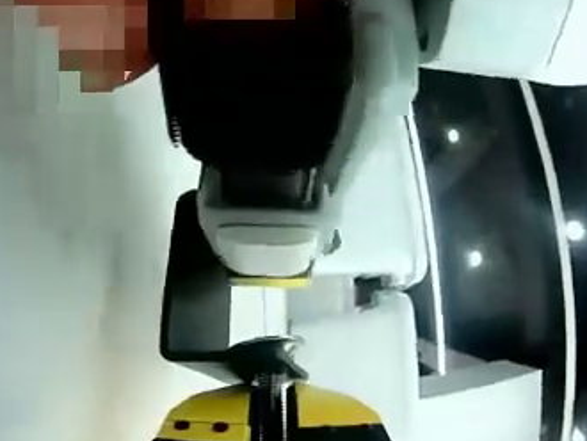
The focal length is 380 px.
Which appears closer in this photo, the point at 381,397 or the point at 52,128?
the point at 52,128

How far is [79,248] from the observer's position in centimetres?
8.8

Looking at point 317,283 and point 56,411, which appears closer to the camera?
point 56,411

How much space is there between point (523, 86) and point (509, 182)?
105.2 centimetres

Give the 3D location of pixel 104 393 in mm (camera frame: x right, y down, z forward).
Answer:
(-53, 50, 88)

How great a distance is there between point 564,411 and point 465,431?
0.852 meters

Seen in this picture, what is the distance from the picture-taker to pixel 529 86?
8.329ft

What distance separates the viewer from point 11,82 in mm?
60

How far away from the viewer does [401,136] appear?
731 mm

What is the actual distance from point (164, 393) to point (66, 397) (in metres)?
0.064

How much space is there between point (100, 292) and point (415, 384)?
68.1cm

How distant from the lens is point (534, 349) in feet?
9.378

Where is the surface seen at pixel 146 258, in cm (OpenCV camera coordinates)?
(-5.4, 1.5, 13.1)

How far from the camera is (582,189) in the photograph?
2.231 m

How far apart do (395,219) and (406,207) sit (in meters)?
0.032

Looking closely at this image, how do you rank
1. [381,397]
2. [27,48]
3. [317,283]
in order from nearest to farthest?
[27,48], [381,397], [317,283]

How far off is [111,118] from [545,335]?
3.695m

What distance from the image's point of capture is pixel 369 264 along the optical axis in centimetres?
71.3

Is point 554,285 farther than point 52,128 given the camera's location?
Yes

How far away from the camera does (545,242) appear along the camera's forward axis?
2.813m

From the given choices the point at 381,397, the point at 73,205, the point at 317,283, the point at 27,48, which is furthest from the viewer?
the point at 317,283

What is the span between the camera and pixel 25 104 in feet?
0.215

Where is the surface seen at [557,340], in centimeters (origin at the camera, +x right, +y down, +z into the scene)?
(230.1, 107.5, 256.2)
